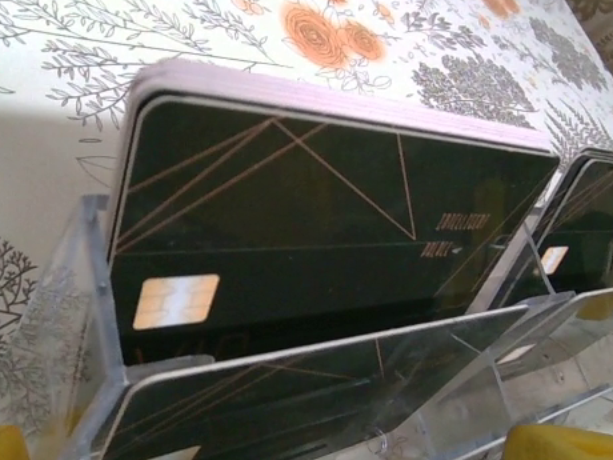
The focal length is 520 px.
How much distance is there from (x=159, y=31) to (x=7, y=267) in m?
0.129

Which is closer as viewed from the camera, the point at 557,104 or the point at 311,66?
the point at 311,66

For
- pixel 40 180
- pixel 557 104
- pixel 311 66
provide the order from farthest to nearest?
pixel 557 104
pixel 311 66
pixel 40 180

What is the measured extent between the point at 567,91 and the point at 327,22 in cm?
30.2

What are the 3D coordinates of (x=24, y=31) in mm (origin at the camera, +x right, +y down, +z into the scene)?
(-103, -72, 185)

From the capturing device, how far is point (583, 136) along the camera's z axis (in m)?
0.473

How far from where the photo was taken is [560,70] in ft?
1.716

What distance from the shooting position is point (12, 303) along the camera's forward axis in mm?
141

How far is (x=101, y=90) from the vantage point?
193 mm

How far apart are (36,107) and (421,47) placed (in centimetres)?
27.2

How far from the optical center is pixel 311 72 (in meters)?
0.277

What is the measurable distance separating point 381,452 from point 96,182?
141 mm

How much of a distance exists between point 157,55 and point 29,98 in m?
0.062

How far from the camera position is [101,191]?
0.570ft

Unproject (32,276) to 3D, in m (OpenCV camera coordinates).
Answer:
(-0.081, 0.014, 0.147)

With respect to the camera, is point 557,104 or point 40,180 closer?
point 40,180

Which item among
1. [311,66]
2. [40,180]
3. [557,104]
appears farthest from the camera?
[557,104]

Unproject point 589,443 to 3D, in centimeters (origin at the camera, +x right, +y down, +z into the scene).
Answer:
(4.4, 3.4, 8.2)

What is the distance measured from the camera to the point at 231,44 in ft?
0.820

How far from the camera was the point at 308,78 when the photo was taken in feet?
0.897

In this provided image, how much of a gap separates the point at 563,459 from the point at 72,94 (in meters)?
0.183

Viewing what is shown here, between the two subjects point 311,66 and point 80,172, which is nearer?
point 80,172

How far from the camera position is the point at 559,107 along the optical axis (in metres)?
0.474
